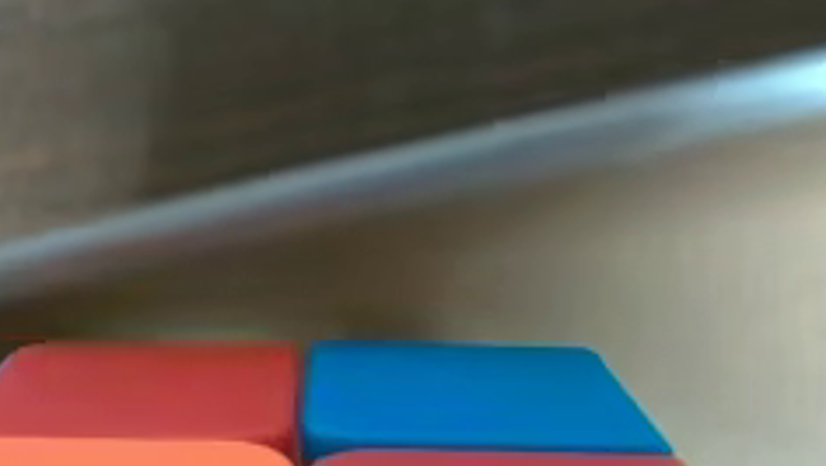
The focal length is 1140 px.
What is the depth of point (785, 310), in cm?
17.8
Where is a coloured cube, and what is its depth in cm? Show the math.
Location: (460, 397)
Edges: (301, 402), (623, 392)
Size in the image = sqrt((623 - 301)**2 + (402 - 392)**2) = 322 px
True size ~ 2.5 cm
Distance from the camera = focal length * true size / size in the image = 1140 * 2.5 / 322 = 8.9 cm
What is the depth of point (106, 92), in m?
0.209
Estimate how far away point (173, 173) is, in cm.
20.5
